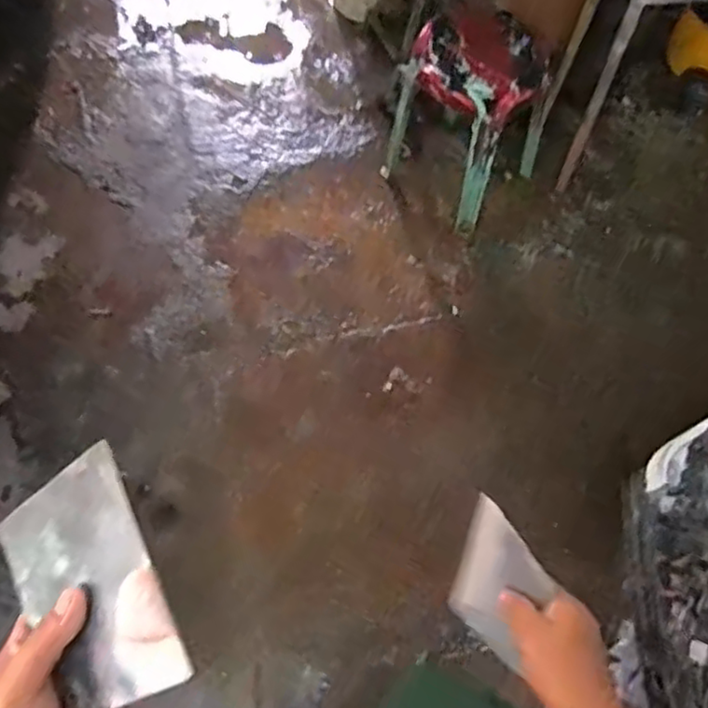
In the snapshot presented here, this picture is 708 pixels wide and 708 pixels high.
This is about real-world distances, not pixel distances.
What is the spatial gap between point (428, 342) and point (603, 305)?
0.497 meters

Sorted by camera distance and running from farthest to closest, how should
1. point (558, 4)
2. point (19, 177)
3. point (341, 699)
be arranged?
1. point (19, 177)
2. point (558, 4)
3. point (341, 699)

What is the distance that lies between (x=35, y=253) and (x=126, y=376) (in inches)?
21.35

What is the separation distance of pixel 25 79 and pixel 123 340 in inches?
49.13

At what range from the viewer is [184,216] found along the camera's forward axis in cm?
187.5

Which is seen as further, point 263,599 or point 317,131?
point 317,131

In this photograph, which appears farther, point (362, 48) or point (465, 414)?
point (362, 48)

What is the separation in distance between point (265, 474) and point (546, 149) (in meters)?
1.158

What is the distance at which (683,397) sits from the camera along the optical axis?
173.9cm

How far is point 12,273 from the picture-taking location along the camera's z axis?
6.082 ft

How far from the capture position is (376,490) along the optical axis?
1588 millimetres

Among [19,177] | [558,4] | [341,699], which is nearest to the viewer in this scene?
[341,699]

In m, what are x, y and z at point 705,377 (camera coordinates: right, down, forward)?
(0.929, 0.061, 1.753)

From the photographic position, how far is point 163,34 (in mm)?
2183

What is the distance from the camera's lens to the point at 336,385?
1.703 m

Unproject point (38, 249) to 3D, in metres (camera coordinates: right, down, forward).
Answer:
(-0.905, -0.300, 1.908)

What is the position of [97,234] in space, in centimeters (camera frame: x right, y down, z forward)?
(-73.4, -34.2, 190.0)

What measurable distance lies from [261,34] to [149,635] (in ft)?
7.105

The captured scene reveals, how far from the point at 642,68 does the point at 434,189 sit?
81.4 cm

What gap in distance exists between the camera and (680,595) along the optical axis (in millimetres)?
1501

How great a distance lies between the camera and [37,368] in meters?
1.794

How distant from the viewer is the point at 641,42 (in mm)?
2020

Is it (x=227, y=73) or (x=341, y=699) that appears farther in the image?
(x=227, y=73)
